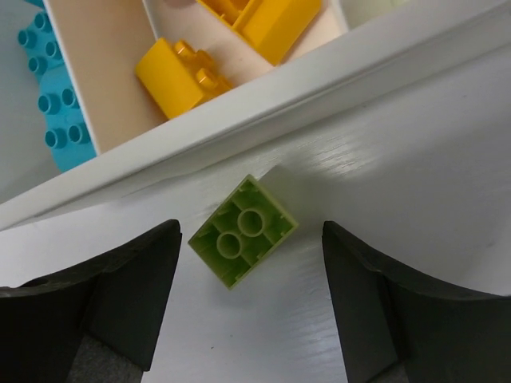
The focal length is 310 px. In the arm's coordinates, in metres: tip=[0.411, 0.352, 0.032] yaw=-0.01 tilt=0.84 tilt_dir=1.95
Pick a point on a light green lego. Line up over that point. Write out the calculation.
Light green lego: pixel (251, 223)
Going straight down, the gripper lands at: (250, 229)
Gap right in the picture ≈ 0.009 m
Gap up in the picture ≈ 0.007 m
Picture right, in the arm's axes = (cos(yaw), sin(yaw)) = (cos(-0.01), sin(-0.01)) = (1.000, -0.010)
Picture up, in the arm's axes = (-sin(yaw), cos(yaw)) = (0.010, 1.000)
Move = gap right × picture right + gap up × picture up = 0.009 × (1.000, -0.010) + 0.007 × (0.010, 1.000) = (0.009, 0.007) m
Goal = tip + move = (0.411, 0.352) + (0.009, 0.007) = (0.420, 0.359) m
Distance to move = √(0.009² + 0.007²) = 0.011 m
Lined up to begin with (within 0.02 m)? 0.011 < 0.02, so yes
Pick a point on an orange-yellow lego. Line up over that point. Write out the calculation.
Orange-yellow lego: pixel (180, 76)
Going straight down, the gripper lands at: (250, 229)
Gap right in the picture ≈ -0.019 m
Gap up in the picture ≈ 0.067 m
Picture right, in the arm's axes = (cos(yaw), sin(yaw)) = (cos(-0.01), sin(-0.01)) = (1.000, -0.010)
Picture up, in the arm's axes = (-sin(yaw), cos(yaw)) = (0.010, 1.000)
Move = gap right × picture right + gap up × picture up = -0.019 × (1.000, -0.010) + 0.067 × (0.010, 1.000) = (-0.018, 0.067) m
Goal = tip + move = (0.411, 0.352) + (-0.018, 0.067) = (0.393, 0.419) m
Distance to move = √((-0.018)² + 0.067²) = 0.069 m
Lined up to begin with (within 0.02 m)? 0.069 ≥ 0.02, so no
